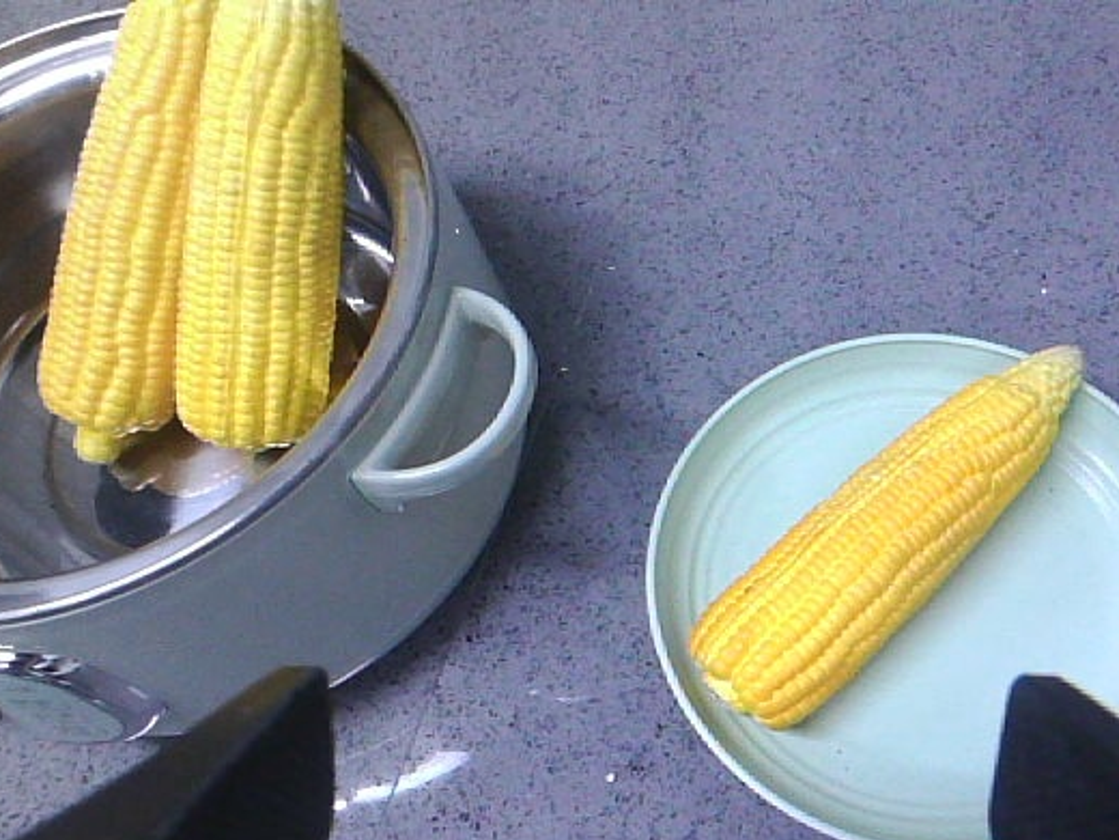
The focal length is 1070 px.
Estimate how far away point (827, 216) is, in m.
0.49
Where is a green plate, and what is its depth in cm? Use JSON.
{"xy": [1092, 586], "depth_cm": 38.6}
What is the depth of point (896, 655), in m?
0.39
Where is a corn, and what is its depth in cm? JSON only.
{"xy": [805, 619], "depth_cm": 35.2}
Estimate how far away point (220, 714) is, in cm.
10.4
